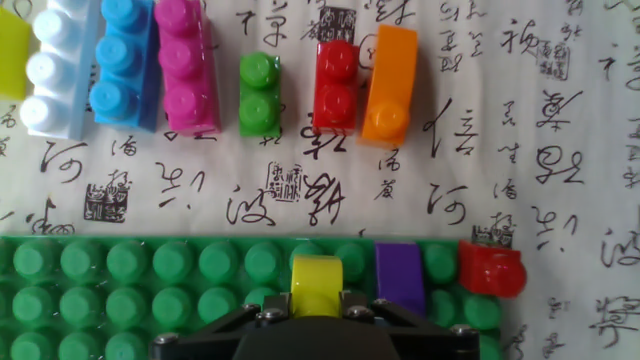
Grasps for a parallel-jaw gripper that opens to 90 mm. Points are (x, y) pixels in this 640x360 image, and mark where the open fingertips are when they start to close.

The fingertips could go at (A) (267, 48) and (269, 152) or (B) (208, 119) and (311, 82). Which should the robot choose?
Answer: A

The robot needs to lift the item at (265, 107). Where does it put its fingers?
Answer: [[256, 47], [263, 154]]

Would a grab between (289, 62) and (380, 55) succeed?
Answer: Yes

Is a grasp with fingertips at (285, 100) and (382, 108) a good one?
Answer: No

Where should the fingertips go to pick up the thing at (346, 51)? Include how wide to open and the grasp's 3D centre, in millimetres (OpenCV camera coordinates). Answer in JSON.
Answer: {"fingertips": [[304, 89], [363, 86]], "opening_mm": 45, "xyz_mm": [9, -66, 343]}

